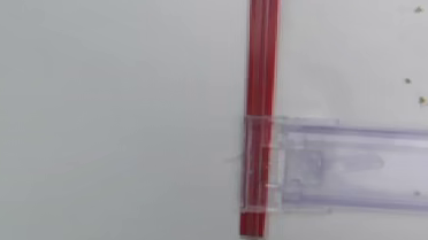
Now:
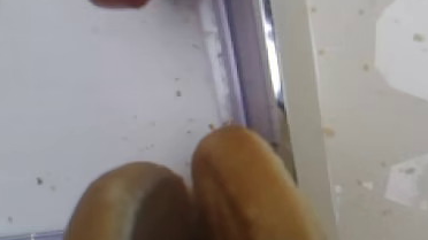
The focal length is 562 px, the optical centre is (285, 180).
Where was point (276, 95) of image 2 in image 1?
out of view
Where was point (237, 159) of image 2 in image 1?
out of view
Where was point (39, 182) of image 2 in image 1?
out of view
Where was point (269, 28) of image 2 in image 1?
out of view
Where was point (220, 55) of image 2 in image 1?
out of view
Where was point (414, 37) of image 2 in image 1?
out of view
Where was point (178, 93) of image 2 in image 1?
out of view
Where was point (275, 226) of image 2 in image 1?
out of view
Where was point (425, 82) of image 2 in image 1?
out of view
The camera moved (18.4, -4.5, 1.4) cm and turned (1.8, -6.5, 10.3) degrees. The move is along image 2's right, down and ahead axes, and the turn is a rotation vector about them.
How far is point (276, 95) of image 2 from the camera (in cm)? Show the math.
In image 1: out of view, so can't triangulate
Depth ≈ 17.3 cm
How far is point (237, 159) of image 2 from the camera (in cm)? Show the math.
In image 1: out of view, so can't triangulate
Depth ≈ 12.4 cm
